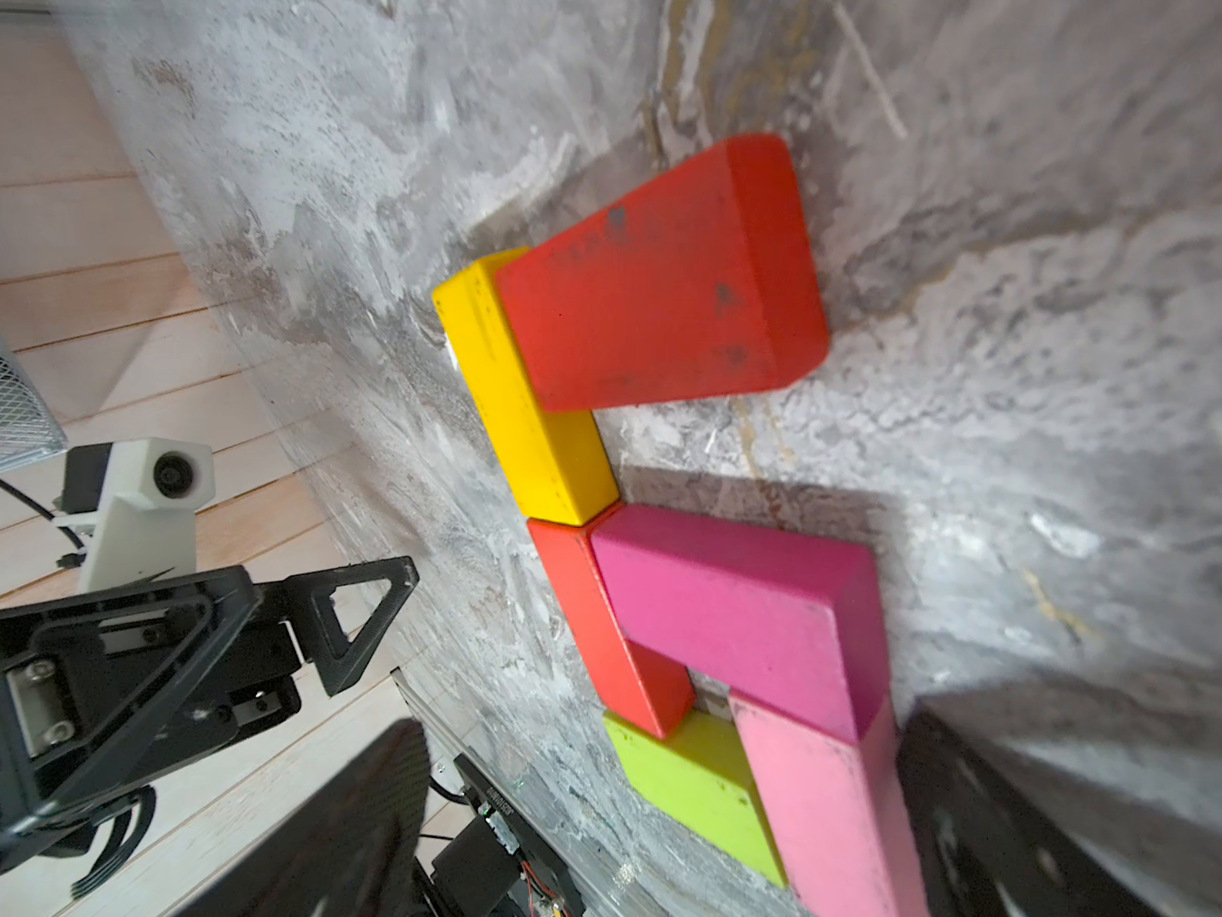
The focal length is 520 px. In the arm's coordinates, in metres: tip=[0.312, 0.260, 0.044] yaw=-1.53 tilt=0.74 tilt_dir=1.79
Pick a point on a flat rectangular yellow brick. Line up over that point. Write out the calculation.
Flat rectangular yellow brick: pixel (527, 400)
Where the gripper would land: (730, 681)
Offset right in the picture ≈ -0.058 m
Offset up in the picture ≈ 0.040 m
Picture right, in the arm's axes = (cos(yaw), sin(yaw)) = (cos(-1.53), sin(-1.53)) = (0.041, -0.999)
Picture up, in the arm's axes = (-sin(yaw), cos(yaw)) = (0.999, 0.041)
Move = offset right × picture right + offset up × picture up = -0.058 × (0.041, -0.999) + 0.040 × (0.999, 0.041) = (0.038, 0.060) m
Target = tip + move = (0.312, 0.260) + (0.038, 0.060) = (0.350, 0.320) m
Distance to move = √(0.038² + 0.060²) = 0.071 m
Already lined up (within 0.02 m)? 0.071 ≥ 0.02, so no
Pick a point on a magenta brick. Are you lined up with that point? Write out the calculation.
Magenta brick: pixel (734, 607)
Where the gripper would land: (730, 681)
Offset right in the picture ≈ -0.001 m
Offset up in the picture ≈ 0.021 m
Picture right, in the arm's axes = (cos(yaw), sin(yaw)) = (cos(-1.53), sin(-1.53)) = (0.041, -0.999)
Picture up, in the arm's axes = (-sin(yaw), cos(yaw)) = (0.999, 0.041)
Move = offset right × picture right + offset up × picture up = -0.001 × (0.041, -0.999) + 0.021 × (0.999, 0.041) = (0.021, 0.002) m
Target = tip + move = (0.312, 0.260) + (0.021, 0.002) = (0.333, 0.262) m
Distance to move = √(0.021² + 0.002²) = 0.021 m
Lined up (within 0.02 m)? 0.021 ≥ 0.02, so no
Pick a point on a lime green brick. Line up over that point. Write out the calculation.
Lime green brick: pixel (694, 783)
Where the gripper would land: (730, 681)
Offset right in the picture ≈ -0.009 m
Offset up in the picture ≈ -0.052 m
Picture right, in the arm's axes = (cos(yaw), sin(yaw)) = (cos(-1.53), sin(-1.53)) = (0.041, -0.999)
Picture up, in the arm's axes = (-sin(yaw), cos(yaw)) = (0.999, 0.041)
Move = offset right × picture right + offset up × picture up = -0.009 × (0.041, -0.999) + (-0.052) × (0.999, 0.041) = (-0.052, 0.007) m
Target = tip + move = (0.312, 0.260) + (-0.052, 0.007) = (0.260, 0.267) m
Distance to move = √((-0.052)² + 0.007²) = 0.052 m
Already lined up (within 0.02 m)? 0.052 ≥ 0.02, so no
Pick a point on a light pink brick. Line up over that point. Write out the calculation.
Light pink brick: pixel (831, 806)
Where the gripper would land: (730, 681)
Offset right in the picture ≈ 0.024 m
Offset up in the picture ≈ -0.014 m
Picture right, in the arm's axes = (cos(yaw), sin(yaw)) = (cos(-1.53), sin(-1.53)) = (0.041, -0.999)
Picture up, in the arm's axes = (-sin(yaw), cos(yaw)) = (0.999, 0.041)
Move = offset right × picture right + offset up × picture up = 0.024 × (0.041, -0.999) + (-0.014) × (0.999, 0.041) = (-0.013, -0.025) m
Target = tip + move = (0.312, 0.260) + (-0.013, -0.025) = (0.299, 0.235) m
Distance to move = √((-0.013)² + (-0.025)²) = 0.028 m
Already lined up (within 0.02 m)? 0.028 ≥ 0.02, so no
